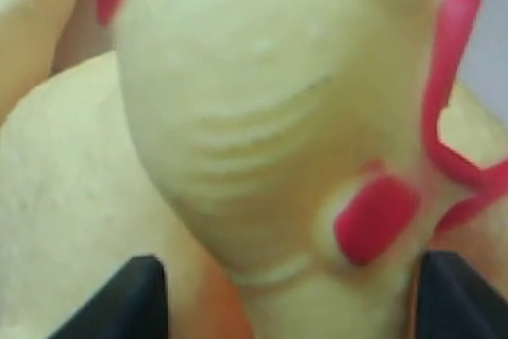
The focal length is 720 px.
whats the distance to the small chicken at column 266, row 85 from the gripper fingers about 43 mm
